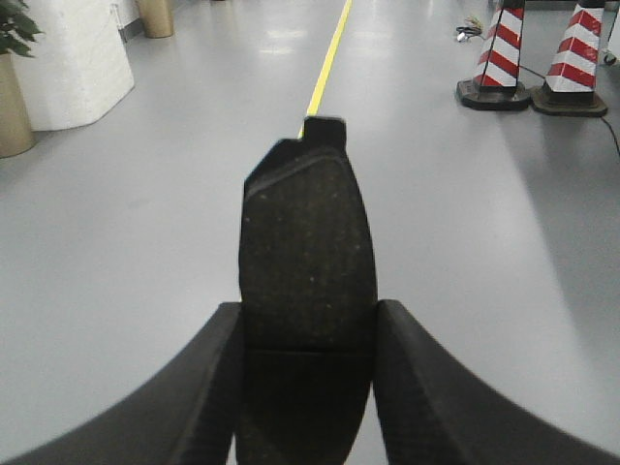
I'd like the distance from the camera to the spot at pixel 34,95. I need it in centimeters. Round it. Around 252 centimeters.
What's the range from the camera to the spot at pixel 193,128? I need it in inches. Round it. Around 96 inches.
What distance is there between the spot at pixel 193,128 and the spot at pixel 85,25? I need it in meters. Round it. Around 0.84 meters.
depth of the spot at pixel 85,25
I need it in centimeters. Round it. Around 257 centimeters.
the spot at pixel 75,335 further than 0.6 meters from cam Yes.
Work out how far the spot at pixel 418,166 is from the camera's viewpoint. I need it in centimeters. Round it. Around 220 centimeters.
